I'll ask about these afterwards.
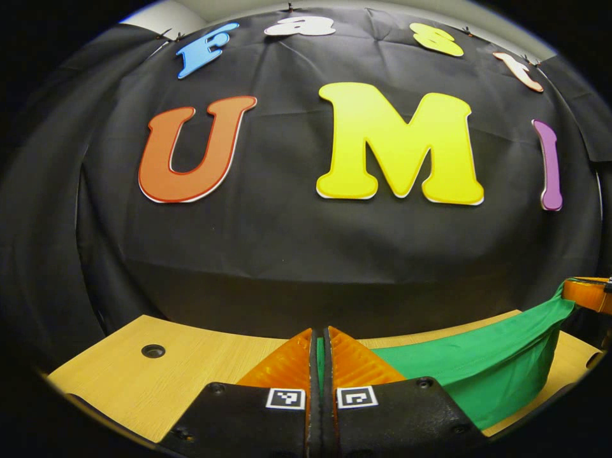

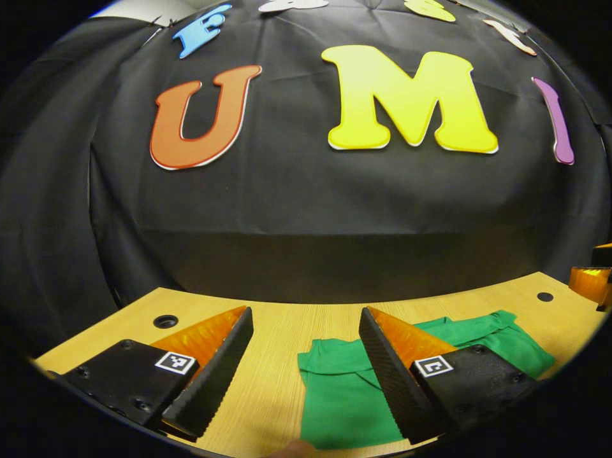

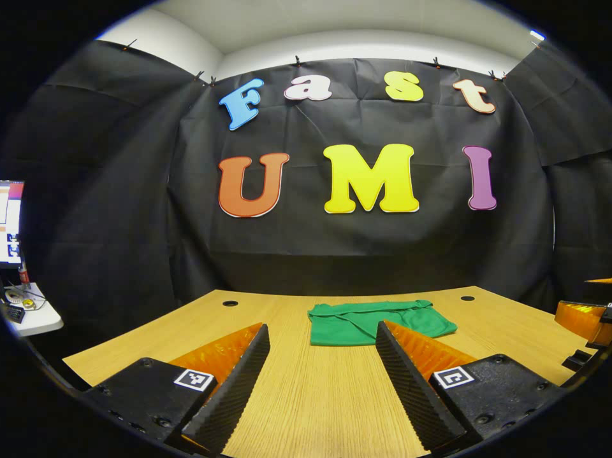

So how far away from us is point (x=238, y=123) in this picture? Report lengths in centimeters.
71.1 centimeters.
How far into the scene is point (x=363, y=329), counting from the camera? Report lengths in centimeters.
40.8 centimeters.
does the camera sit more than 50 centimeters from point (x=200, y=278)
Yes.
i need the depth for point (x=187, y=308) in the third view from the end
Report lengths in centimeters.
37.4 centimeters.
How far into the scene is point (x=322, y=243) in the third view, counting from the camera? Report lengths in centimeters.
69.9 centimeters.
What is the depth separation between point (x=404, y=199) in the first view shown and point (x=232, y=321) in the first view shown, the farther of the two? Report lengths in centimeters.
5.9 centimeters.
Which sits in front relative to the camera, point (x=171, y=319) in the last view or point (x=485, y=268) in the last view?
Point (x=171, y=319) in the last view.
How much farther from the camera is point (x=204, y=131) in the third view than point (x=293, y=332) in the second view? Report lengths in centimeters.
37.8 centimeters.
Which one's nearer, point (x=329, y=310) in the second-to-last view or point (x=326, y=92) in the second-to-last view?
Point (x=326, y=92) in the second-to-last view.
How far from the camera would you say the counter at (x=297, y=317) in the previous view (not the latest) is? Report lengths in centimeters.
39.0 centimeters.
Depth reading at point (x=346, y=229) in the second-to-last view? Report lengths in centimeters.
36.7 centimeters.
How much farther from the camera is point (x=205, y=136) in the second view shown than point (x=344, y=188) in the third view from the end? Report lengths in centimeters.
5.5 centimeters.
